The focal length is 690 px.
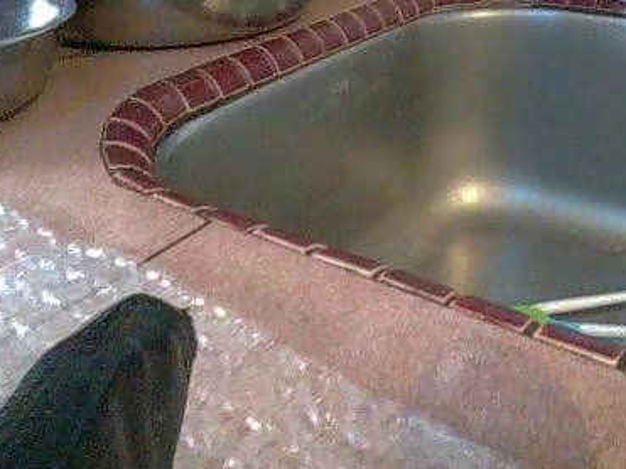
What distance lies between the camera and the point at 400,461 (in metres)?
0.112

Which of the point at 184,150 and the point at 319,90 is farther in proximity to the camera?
the point at 319,90

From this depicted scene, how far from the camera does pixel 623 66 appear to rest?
399 millimetres

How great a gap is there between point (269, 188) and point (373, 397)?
0.214 metres

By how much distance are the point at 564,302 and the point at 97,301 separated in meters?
0.299

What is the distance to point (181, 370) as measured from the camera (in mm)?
90

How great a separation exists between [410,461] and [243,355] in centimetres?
4.2

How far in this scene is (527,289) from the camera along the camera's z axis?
0.403m

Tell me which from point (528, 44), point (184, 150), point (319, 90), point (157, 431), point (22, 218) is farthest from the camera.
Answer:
point (528, 44)

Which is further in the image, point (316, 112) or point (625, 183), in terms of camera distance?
point (625, 183)

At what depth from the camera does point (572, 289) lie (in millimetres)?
398

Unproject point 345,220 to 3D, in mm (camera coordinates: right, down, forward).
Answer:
(19, -8, 391)

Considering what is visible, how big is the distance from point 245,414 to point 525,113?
365 mm

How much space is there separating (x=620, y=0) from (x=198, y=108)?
269 mm

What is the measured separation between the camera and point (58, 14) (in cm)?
26.9

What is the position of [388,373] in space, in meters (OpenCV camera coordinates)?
(0.015, 0.027, 0.131)

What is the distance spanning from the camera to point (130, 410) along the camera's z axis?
7.5cm

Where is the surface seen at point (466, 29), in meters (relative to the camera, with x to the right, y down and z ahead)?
(0.095, -0.126, 0.423)

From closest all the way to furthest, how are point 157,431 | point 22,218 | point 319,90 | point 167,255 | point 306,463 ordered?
point 157,431 → point 306,463 → point 167,255 → point 22,218 → point 319,90

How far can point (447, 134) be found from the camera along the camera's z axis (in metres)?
0.440

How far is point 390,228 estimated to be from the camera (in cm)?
42.6

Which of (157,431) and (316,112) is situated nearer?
(157,431)

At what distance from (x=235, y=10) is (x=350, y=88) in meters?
0.080
